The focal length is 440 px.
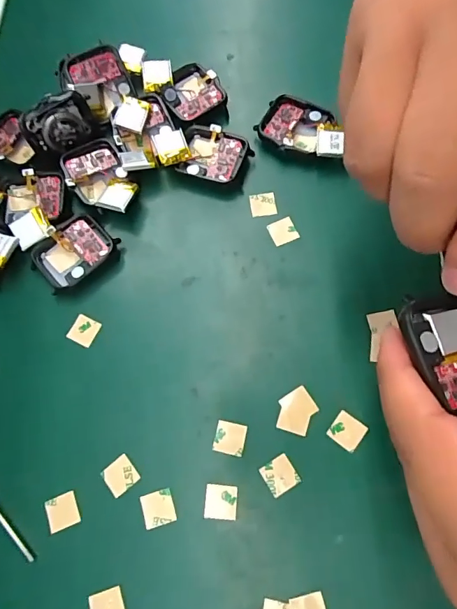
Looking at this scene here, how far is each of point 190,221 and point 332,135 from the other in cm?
10.0

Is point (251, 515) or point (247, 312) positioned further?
point (247, 312)

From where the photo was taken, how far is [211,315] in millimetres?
248

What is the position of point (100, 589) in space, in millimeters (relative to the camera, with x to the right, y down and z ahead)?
(-60, 133, 205)

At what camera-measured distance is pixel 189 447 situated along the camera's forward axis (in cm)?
22.4

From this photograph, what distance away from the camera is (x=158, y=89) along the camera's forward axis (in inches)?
11.33

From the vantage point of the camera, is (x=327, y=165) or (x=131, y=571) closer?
(x=131, y=571)

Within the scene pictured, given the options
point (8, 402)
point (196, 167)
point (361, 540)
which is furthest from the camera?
point (196, 167)

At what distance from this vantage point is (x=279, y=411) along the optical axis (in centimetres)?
22.7

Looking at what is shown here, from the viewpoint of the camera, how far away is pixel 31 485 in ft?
0.733

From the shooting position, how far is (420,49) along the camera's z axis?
0.120 metres

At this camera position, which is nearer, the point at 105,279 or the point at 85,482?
the point at 85,482

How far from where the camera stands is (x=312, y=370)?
0.233 meters

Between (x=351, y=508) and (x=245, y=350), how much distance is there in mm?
92

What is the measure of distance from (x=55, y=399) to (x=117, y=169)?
144mm

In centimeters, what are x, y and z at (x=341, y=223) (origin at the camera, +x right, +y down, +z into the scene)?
(6.7, -4.8, 26.0)

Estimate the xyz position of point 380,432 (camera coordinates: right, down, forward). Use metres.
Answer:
(0.076, 0.064, 0.220)

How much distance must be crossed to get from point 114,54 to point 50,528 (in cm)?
28.0

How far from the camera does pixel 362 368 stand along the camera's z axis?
0.231 m

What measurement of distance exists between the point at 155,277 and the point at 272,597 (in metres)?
0.172

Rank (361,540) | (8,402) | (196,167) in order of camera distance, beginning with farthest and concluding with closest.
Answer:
(196,167) > (8,402) > (361,540)

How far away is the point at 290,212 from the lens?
265 millimetres

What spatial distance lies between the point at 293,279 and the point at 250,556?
0.143m
